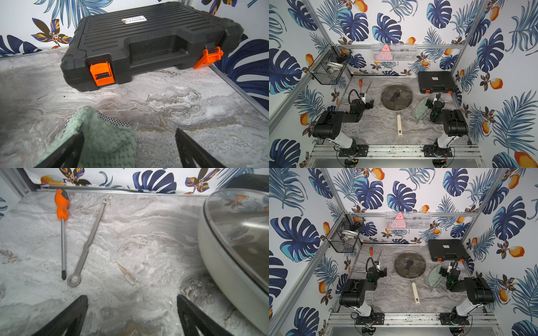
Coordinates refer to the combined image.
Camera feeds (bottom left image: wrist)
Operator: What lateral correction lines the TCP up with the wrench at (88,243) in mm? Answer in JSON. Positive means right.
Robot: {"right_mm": -92}
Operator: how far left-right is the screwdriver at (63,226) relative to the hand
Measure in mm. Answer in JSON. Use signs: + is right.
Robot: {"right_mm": -158}
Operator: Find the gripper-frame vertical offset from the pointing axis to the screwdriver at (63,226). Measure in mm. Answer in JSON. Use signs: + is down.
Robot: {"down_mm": -32}
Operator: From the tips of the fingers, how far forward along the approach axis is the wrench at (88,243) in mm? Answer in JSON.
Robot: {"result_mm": 118}
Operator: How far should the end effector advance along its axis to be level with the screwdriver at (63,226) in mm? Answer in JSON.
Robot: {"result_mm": 148}
